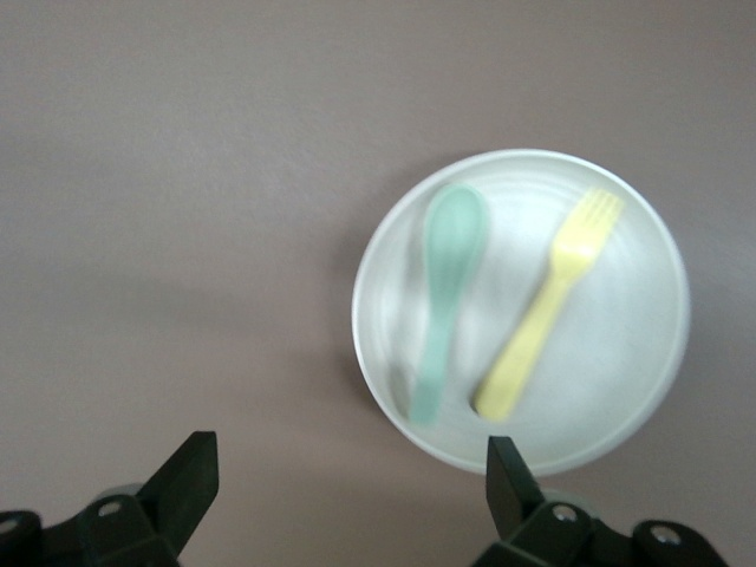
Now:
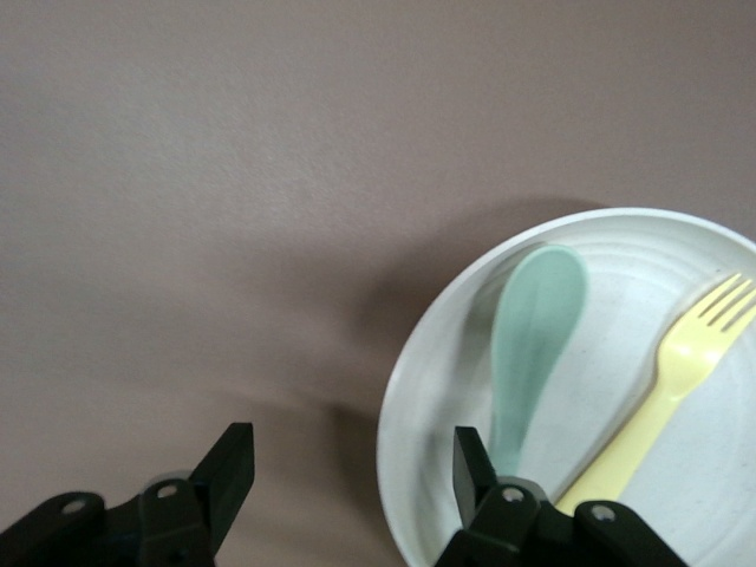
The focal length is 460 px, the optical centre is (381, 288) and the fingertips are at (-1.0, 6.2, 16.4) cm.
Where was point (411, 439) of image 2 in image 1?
[380, 335]
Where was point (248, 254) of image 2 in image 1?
[256, 220]
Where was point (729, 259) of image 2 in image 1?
[585, 177]
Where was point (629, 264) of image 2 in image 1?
[519, 191]
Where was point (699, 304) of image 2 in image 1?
[573, 212]
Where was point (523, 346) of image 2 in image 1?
[446, 261]
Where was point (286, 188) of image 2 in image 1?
[276, 171]
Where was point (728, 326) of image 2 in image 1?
[596, 226]
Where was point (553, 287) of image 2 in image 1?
[461, 216]
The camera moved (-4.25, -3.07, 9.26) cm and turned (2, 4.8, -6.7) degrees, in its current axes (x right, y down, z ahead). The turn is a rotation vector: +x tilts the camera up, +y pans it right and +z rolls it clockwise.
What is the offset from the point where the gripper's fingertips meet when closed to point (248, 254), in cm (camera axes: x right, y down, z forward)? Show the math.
Same point in image 1: (256, 220)
Lens distortion: small
Corrected for the turn = (256, 220) rotated by (-2, -4.8, 6.7) degrees = (223, 218)
Shift in y = 218 - 254 = -36 px
Pixels from centre = 218 - 288 = -70 px
Depth = (focal length * move down - pixels from centre * move ahead) / shift = (460 * (-3.07) - (-70) * 9.26) / (-36) = (-1412.2 - (-648.2)) / (-36) = -764 / (-36) = 21.2 cm
Right of the camera = (x - centre x) * depth / focal length = (248 - 381) * 21.2 / 460 = -6.1 cm
Down from the camera = (y - centre y) * depth / focal length = (254 - 288) * 21.2 / 460 = -1.6 cm
Offset = (right, down, depth) - fingertips = (-6.1, -1.6, 21.2) - (-1.0, 6.2, 16.4) = (-5.1, -7.8, 4.8) cm
Is that point where the fingertips would close? no
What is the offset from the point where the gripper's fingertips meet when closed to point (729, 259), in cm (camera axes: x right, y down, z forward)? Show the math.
Same point in image 1: (585, 177)
Lens distortion: small
Corrected for the turn = (585, 177) rotated by (-2, -4.8, 6.7) degrees = (549, 219)
Shift in x = 549 - 729 = -180 px
Pixels from centre = 549 - 381 = 168 px
Depth = (focal length * move right - pixels from centre * move ahead) / shift = (460 * (-4.25) - 168 * 9.26) / (-180) = (-1955 - 1555.68) / (-180) = -3510.68 / (-180) = 19.5 cm
Right of the camera ≈ 14.9 cm
Down from the camera ≈ -1.3 cm
Offset = (right, down, depth) - fingertips = (14.9, -1.3, 19.5) - (-1.0, 6.2, 16.4) = (15.9, -7.5, 3.1) cm
Is that point where the fingertips would close? no
